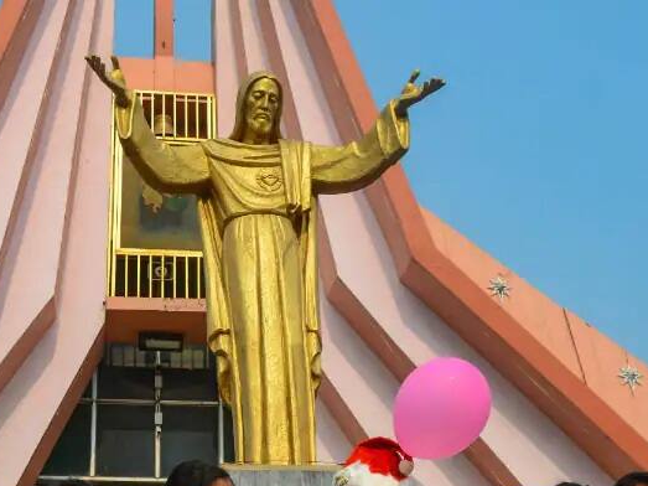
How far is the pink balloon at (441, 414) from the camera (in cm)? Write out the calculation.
Endpoints: (441, 356), (441, 459)
True size ≈ 28.1 cm
Size in the image = 459 - 356 = 103 px
Focal length ≈ 1180 px
Depth = focal length * true size / size in the image = 1180 * 28.1 / 103 = 321.9 cm
